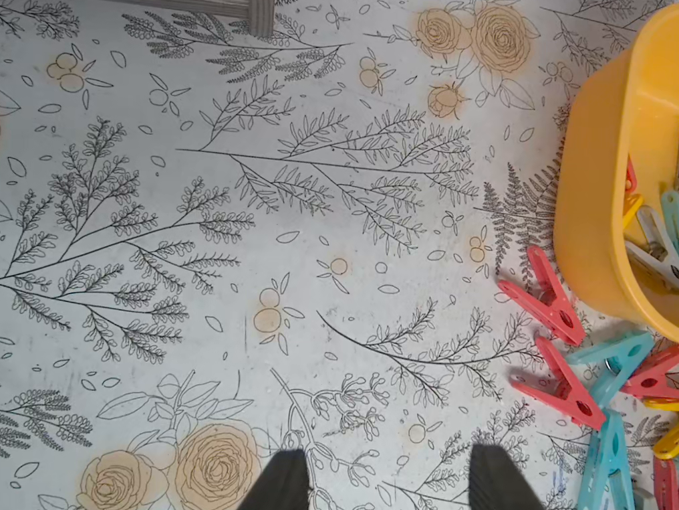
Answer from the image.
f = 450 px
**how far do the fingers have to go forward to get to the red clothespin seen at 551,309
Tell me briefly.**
The red clothespin seen at 551,309 is 13.3 cm ahead.

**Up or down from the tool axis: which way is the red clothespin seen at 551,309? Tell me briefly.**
Go down.

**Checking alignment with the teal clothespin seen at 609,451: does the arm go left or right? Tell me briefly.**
Should be right.

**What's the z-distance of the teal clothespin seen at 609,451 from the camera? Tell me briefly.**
24.4 cm, roughly.

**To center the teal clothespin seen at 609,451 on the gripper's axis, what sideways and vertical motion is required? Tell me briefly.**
Shift 12.4 cm right and 13.2 cm down.

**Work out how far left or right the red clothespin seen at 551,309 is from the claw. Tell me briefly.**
About 9.3 cm right, I think.

